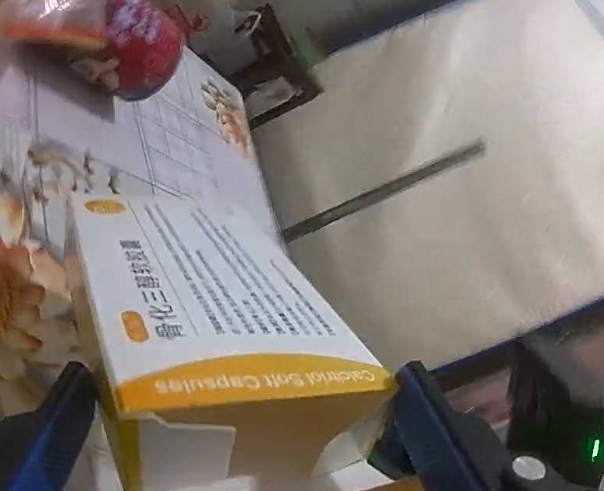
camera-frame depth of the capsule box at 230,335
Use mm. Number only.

114

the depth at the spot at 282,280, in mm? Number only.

148

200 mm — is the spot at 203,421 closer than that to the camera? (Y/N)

Y

